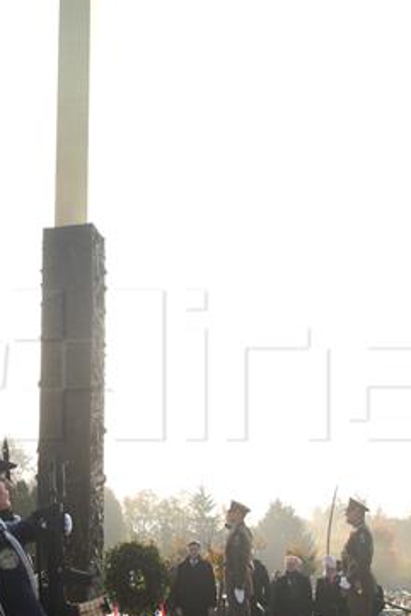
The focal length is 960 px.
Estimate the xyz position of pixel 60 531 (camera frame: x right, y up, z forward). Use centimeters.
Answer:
(-77, -119, 498)

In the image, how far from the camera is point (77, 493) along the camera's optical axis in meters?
7.92

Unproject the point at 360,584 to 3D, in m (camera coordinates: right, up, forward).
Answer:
(1.64, -2.95, 10.26)

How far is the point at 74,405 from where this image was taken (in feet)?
26.5

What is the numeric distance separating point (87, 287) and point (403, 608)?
77.0ft

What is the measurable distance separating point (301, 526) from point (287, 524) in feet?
5.49

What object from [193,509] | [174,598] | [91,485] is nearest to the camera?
[91,485]

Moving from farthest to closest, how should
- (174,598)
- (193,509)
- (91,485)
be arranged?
1. (193,509)
2. (174,598)
3. (91,485)

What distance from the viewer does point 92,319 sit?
8.16 metres

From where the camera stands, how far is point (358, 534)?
1039 cm

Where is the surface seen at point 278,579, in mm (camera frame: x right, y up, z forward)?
(1041, -3889, 13679)

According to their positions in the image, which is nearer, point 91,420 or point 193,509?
point 91,420

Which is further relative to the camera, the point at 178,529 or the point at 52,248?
the point at 178,529

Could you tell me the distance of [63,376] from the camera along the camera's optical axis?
26.5ft

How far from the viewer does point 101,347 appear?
330 inches

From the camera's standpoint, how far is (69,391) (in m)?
8.08

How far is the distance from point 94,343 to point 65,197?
1.30m

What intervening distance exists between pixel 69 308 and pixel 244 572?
12.4ft

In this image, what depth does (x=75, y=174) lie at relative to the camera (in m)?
8.25

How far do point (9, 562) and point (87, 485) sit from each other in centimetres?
456

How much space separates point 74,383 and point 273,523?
7279 cm

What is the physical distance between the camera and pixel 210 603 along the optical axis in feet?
40.4
